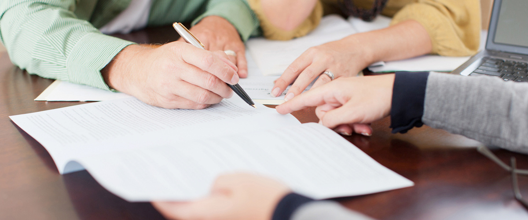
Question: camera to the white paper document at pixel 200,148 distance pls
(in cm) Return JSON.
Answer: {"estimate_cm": 36.1}

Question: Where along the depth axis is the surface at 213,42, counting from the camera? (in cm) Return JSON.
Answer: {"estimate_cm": 65.8}

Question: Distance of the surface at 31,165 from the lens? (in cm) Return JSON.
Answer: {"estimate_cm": 39.5}

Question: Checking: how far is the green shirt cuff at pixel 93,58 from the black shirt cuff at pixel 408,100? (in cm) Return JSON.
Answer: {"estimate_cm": 36.8}

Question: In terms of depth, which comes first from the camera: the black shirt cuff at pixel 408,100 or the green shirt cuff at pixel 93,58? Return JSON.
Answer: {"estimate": "black shirt cuff"}

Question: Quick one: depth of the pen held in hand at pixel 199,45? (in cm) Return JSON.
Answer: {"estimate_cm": 50.2}

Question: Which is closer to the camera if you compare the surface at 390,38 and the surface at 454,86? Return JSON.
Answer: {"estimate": "surface at 454,86"}

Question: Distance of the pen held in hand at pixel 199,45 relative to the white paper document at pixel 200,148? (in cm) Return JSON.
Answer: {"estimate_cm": 17.6}

